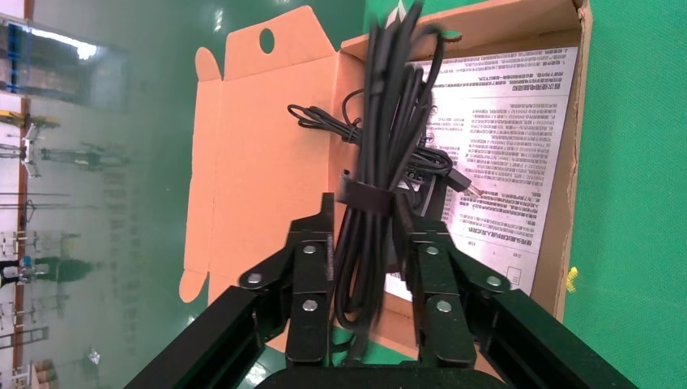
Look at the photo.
What distance separates the surface at <570, 52> from the camera (inches)? Answer in a sentence.
Answer: It's about 8.9 inches away.
does the surface at <472, 99> sit further than 20 inches away from the lens
Reply YES or NO.
Answer: NO
Distance from the surface at <468, 62> to the surface at <496, 48> (inches)? Answer in a sentence.
Answer: My estimate is 0.8 inches.
